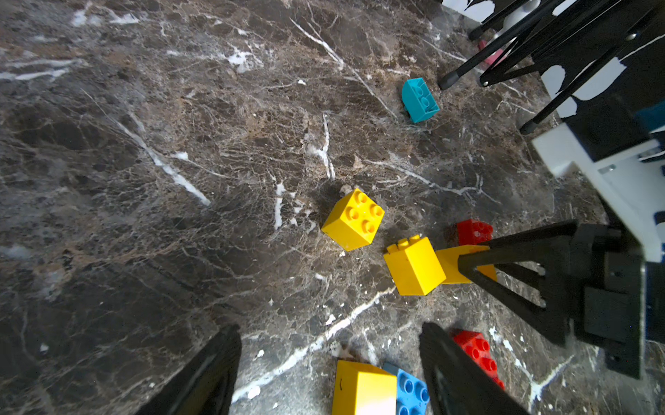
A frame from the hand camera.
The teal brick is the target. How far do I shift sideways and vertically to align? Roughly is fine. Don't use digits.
one hundred nineteen millimetres right and sixty-two millimetres up
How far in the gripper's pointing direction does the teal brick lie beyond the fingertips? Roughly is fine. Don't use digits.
two hundred fifty-nine millimetres
